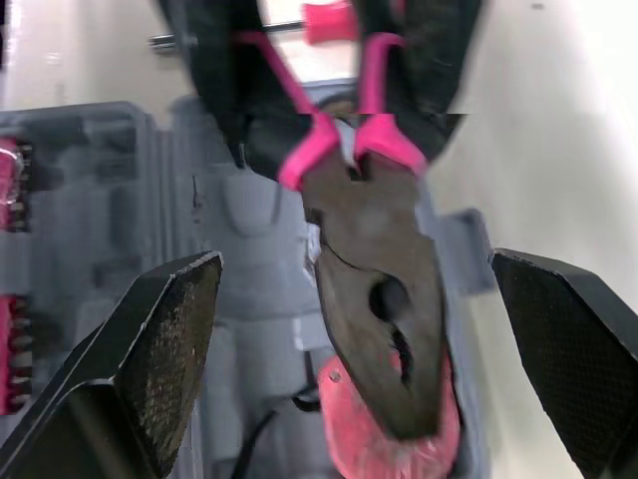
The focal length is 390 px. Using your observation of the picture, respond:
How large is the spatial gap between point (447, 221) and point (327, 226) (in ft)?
0.377

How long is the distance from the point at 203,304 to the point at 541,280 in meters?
0.072

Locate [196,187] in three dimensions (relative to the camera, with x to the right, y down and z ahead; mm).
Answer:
(-58, -25, 191)

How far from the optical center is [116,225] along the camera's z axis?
0.615 feet

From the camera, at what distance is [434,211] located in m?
0.190

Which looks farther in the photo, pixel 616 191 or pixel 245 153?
pixel 616 191

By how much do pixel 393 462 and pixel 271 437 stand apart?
0.052m

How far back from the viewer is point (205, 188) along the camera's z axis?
19.5cm

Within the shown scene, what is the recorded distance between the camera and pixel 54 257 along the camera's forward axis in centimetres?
18.3

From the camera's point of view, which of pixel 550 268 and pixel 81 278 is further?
pixel 81 278

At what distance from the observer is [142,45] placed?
0.724 ft

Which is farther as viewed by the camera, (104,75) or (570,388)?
(104,75)

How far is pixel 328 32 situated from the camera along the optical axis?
221 millimetres

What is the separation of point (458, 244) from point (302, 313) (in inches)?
3.13

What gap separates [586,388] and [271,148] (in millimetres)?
77

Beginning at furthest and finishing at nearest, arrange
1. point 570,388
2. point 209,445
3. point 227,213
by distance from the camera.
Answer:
point 227,213, point 209,445, point 570,388

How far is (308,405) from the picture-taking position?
0.175 meters

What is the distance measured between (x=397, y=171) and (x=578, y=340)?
5.0 cm

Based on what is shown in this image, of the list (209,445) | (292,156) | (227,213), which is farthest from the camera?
(227,213)

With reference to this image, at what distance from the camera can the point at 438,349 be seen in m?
0.084

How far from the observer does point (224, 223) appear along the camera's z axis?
7.55 inches

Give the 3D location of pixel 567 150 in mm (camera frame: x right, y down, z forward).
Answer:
(140, -49, 216)

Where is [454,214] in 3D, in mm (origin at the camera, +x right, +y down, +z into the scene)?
(66, -12, 188)
